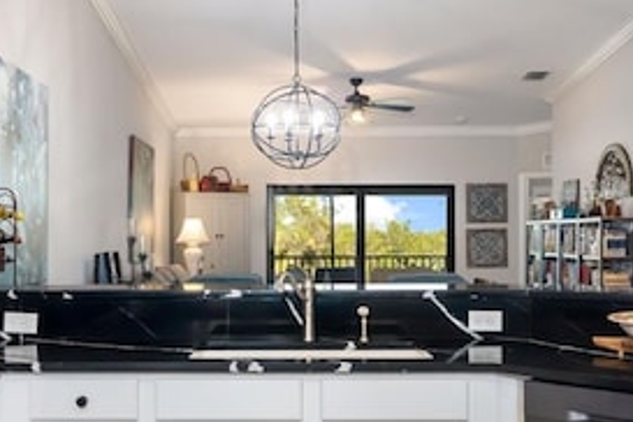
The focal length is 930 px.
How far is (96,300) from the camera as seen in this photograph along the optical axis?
319cm

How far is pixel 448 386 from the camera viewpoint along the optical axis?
9.05ft

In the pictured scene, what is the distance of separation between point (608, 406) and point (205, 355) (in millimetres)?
1225

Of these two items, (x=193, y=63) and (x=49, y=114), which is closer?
(x=49, y=114)

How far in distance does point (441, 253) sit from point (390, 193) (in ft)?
3.05

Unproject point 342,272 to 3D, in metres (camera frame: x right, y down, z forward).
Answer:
(0.28, 0.71, 10.61)

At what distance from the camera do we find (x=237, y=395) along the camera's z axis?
8.93 feet

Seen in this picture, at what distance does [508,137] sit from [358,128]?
178cm

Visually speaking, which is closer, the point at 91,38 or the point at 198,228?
the point at 91,38

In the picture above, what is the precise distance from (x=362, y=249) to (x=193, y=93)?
10.4 ft

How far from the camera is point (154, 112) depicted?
8.65m

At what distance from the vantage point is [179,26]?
6.30 metres

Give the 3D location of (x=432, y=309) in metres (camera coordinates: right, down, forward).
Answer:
(0.40, 0.35, 3.26)

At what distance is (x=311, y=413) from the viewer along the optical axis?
2.73 metres

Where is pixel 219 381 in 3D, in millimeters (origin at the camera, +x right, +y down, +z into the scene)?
(-290, 506, 2717)

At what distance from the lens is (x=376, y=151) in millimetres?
11026

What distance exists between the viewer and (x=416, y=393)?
2749mm

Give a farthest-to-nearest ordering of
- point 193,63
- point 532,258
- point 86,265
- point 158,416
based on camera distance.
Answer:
1. point 532,258
2. point 193,63
3. point 86,265
4. point 158,416

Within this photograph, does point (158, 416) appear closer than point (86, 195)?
Yes

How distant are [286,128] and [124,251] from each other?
157 cm

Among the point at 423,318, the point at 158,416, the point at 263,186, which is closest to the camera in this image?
the point at 158,416

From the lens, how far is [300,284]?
3269 mm

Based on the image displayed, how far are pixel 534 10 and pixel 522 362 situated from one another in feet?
12.2
